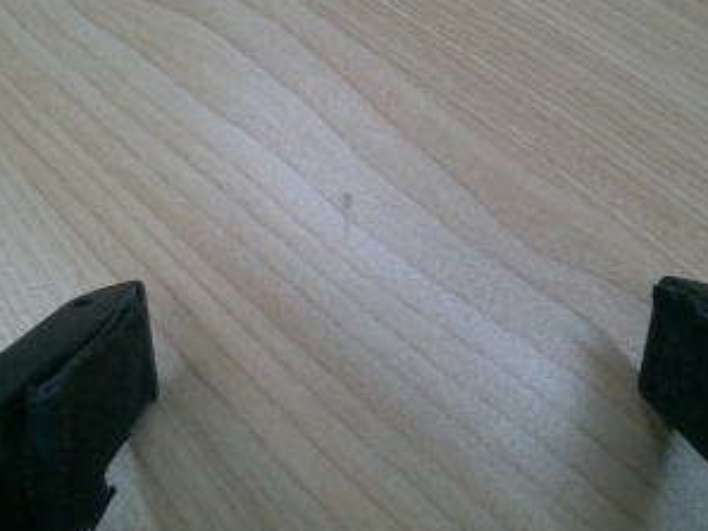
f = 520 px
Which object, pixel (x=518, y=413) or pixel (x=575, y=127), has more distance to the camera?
Pixel (x=575, y=127) is further.
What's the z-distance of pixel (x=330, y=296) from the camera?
Around 10.6 cm.
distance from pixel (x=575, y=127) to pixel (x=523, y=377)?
Just about 6.6 cm.
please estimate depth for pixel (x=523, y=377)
Its depth is about 9.9 cm.
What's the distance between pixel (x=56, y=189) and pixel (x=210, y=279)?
About 4.4 cm, straight-line.
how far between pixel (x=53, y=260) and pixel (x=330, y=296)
Somewhere around 5.9 cm.
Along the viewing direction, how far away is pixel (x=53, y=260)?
Its depth is about 10.9 cm.
